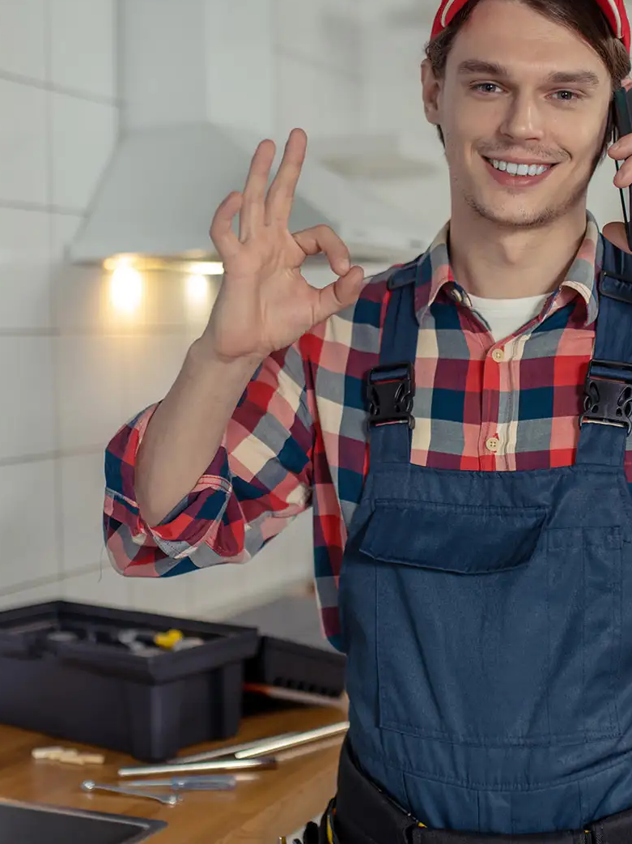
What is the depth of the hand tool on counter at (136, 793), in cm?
147.3
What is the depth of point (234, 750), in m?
1.578
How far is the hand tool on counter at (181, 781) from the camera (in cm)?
149.8
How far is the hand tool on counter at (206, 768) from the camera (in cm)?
153.8
